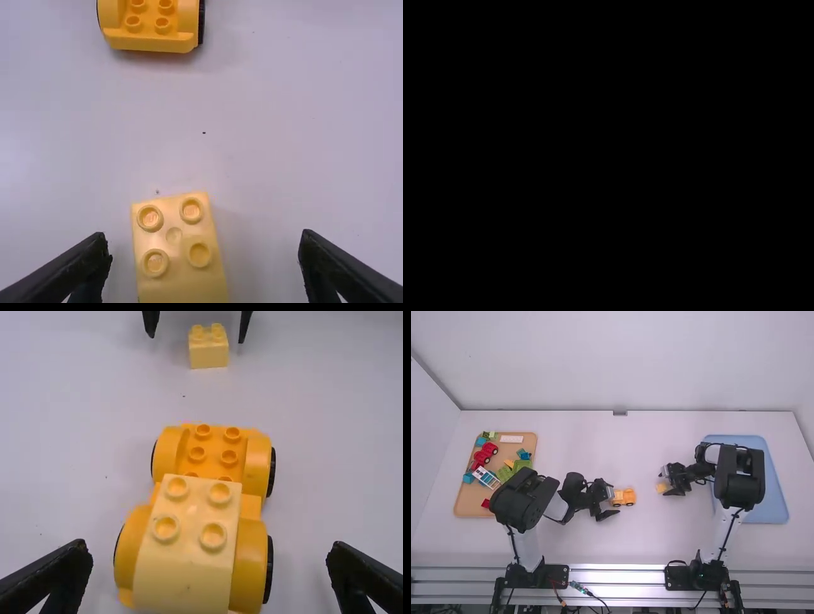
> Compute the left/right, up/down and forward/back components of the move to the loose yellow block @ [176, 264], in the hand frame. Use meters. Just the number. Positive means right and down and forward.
-0.010, 0.001, -0.008
